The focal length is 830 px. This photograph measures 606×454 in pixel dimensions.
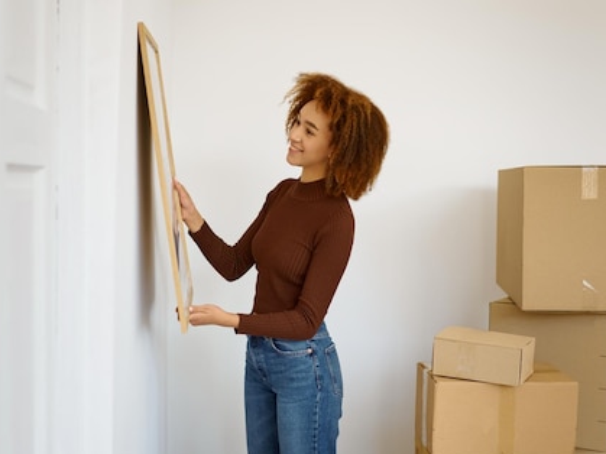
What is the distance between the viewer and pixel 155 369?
93.9 inches

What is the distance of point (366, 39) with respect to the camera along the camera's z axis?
2.71 metres

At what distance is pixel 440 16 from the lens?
272 centimetres

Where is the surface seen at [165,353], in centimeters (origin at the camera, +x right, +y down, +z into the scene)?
(-43, 40, 266)

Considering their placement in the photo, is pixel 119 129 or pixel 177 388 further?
pixel 177 388

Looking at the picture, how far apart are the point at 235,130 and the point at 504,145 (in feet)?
2.94

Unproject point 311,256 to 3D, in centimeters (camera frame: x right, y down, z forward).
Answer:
(2, 7, 199)

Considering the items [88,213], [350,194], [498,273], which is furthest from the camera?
[498,273]

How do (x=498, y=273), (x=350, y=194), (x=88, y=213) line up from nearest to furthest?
(x=88, y=213)
(x=350, y=194)
(x=498, y=273)

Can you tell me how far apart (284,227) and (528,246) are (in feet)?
2.20

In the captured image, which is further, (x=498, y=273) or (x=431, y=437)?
(x=498, y=273)

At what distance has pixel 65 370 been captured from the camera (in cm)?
161

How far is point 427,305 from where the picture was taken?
280 cm

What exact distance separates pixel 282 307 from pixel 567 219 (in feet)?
2.60

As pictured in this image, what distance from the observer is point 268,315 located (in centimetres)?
191

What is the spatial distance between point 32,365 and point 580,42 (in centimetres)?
210

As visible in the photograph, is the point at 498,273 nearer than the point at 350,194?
No

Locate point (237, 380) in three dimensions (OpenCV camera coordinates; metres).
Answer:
(-0.21, 0.51, 2.77)

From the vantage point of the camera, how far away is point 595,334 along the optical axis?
89.5 inches

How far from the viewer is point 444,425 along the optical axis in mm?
2107

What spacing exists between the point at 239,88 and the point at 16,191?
1492mm

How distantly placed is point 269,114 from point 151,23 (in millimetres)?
662

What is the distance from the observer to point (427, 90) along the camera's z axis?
2740 mm
